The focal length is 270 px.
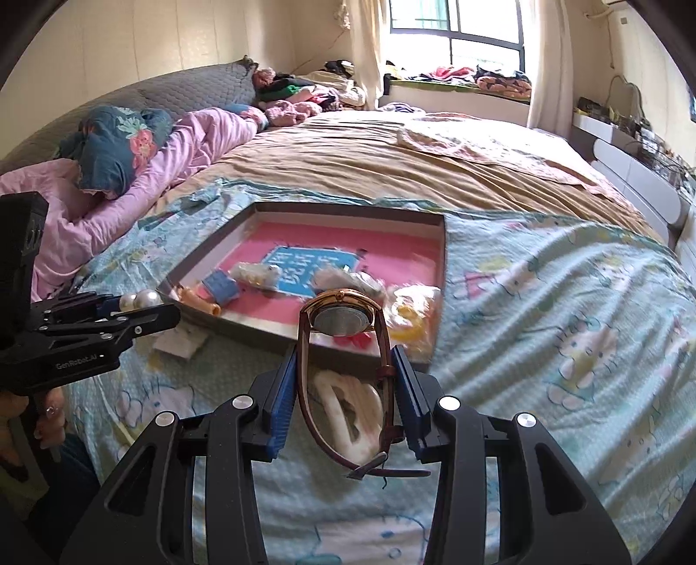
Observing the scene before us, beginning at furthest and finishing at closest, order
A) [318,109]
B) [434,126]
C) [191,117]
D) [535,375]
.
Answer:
1. [318,109]
2. [434,126]
3. [191,117]
4. [535,375]

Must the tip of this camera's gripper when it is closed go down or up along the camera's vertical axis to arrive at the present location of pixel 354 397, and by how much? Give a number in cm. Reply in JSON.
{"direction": "down", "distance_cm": 4.1}

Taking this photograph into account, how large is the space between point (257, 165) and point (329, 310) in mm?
744

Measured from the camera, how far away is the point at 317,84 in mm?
1608

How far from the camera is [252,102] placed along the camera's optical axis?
5.389 feet

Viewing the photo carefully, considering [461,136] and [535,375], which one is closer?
[535,375]

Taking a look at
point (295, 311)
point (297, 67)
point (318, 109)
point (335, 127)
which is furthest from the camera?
point (297, 67)

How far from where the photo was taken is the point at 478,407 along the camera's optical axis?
0.174 metres

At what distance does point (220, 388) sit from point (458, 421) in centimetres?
20.7

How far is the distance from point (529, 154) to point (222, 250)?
92.2 cm

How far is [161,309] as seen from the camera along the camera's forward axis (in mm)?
152

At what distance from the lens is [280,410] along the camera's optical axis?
0.076m

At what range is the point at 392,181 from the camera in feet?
1.670

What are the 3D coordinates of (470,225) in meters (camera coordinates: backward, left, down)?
(-0.348, -0.180, -0.088)

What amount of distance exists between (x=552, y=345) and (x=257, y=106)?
229.4 centimetres

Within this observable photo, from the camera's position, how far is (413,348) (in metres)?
0.198

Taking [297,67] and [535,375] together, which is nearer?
[535,375]

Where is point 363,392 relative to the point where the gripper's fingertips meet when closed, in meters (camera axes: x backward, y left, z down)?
(-0.045, -0.011, 0.037)

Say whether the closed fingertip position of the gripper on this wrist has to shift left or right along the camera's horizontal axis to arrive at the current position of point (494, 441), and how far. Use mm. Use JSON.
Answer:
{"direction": "right", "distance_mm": 42}

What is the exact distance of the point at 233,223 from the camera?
14.63 inches

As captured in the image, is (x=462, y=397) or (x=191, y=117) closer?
(x=462, y=397)

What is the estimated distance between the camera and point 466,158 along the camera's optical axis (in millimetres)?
587

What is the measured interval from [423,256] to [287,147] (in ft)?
2.461

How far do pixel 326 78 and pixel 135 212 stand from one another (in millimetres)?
2129

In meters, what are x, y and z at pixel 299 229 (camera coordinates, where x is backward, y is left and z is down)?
(-0.389, 0.070, -0.085)

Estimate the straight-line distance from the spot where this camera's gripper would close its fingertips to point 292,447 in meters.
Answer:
0.098

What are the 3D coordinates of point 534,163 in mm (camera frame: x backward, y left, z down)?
(-588, -566, -369)
